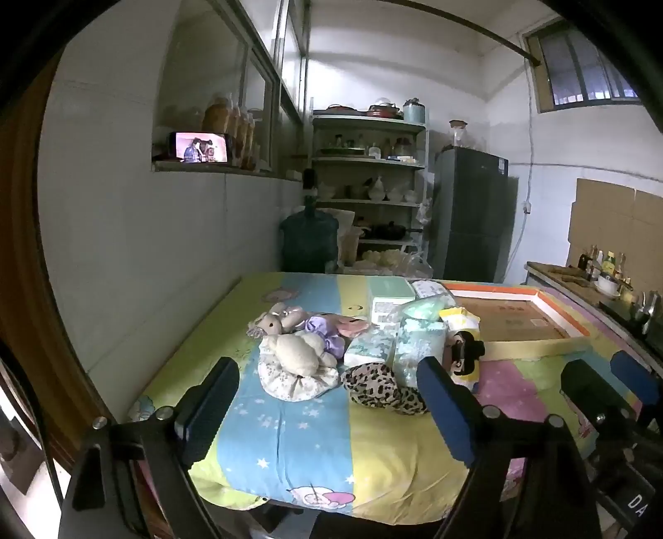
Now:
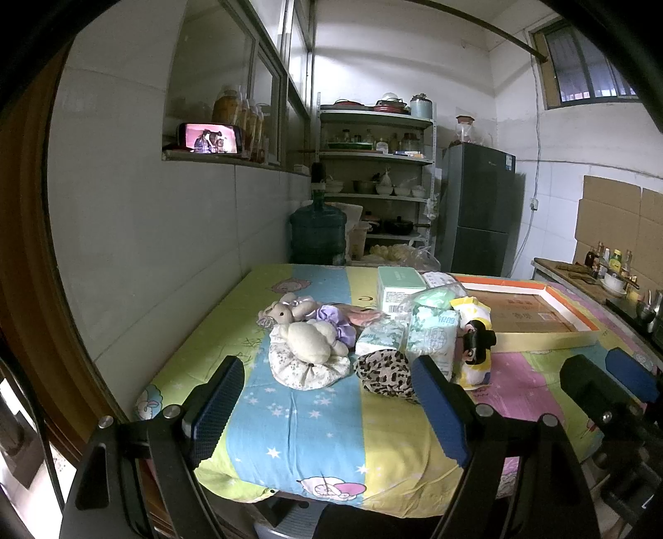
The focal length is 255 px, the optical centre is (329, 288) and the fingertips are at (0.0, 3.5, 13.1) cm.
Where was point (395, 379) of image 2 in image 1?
[382, 391]
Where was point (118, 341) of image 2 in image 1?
[110, 354]
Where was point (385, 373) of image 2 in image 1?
[372, 386]
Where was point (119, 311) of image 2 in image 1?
[111, 323]
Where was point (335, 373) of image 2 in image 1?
[324, 384]
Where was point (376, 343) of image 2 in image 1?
[365, 354]
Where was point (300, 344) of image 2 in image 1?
[288, 357]
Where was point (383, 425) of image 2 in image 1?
[370, 437]
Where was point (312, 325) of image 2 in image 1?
[300, 337]
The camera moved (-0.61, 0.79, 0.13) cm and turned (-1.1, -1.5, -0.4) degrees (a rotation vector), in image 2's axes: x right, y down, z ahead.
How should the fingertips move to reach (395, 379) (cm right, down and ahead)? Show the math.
In image 1: (382, 391)
Lens distortion: small
With the camera's turn undone = (382, 391) rotated by (1.1, 1.5, 0.4) degrees = (388, 386)
Shift in x = 388 − 395 = -7 px, too small to triangulate
Depth ≈ 21.0 cm
Right of the camera ≈ 5.9 cm
Down from the camera ≈ 8.0 cm
Offset = (right, down, depth) − fingertips = (5.9, 8.0, 21.0) − (0.0, 3.5, 13.1) = (5.9, 4.5, 7.9) cm
Between the fingers? no
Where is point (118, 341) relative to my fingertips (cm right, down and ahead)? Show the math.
In image 1: (110, 354)
Lens distortion: too large to triangulate
Depth ≈ 20.3 cm
Right of the camera ≈ -23.1 cm
Down from the camera ≈ 5.8 cm
Offset = (right, down, depth) − fingertips = (-23.1, 5.8, 20.3) − (0.0, 3.5, 13.1) = (-23.1, 2.3, 7.2) cm
Between the fingers? no
